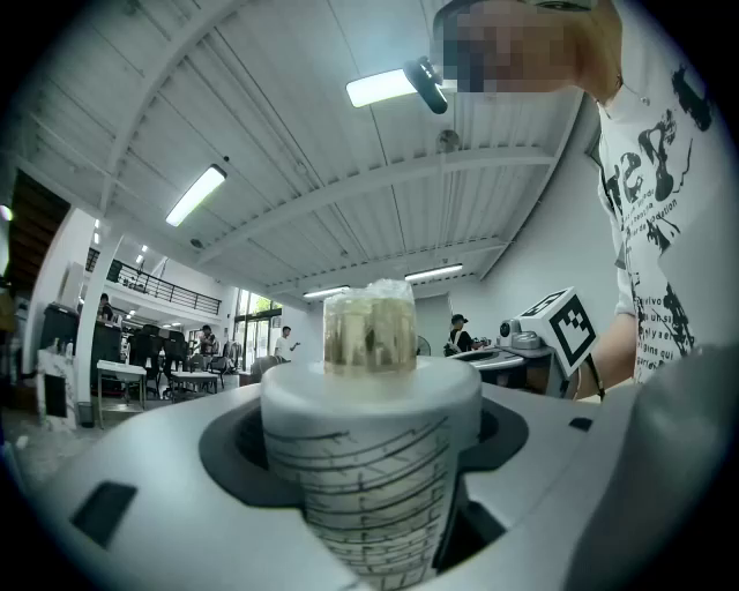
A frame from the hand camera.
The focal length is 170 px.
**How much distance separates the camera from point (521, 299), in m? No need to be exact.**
3.22 m.

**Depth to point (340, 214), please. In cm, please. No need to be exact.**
244 cm.

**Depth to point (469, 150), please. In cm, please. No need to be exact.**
151 cm.

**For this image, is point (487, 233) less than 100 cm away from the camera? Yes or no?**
No.

